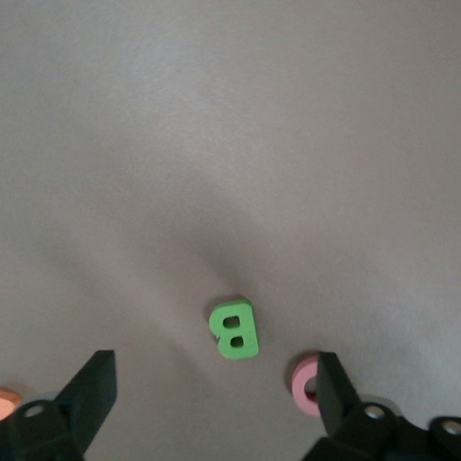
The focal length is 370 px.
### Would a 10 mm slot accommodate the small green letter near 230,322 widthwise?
no

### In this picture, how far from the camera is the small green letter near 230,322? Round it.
21 cm

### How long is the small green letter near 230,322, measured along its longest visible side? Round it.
3 cm

